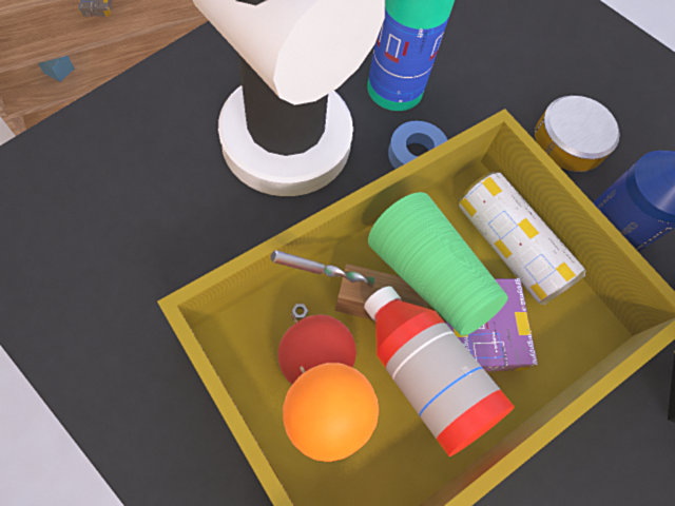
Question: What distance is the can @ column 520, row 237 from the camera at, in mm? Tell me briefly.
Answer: Roughly 507 mm from the viewpoint.

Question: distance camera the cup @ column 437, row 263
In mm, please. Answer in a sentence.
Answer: That's 436 mm.

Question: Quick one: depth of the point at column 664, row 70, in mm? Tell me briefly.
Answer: Roughly 681 mm.

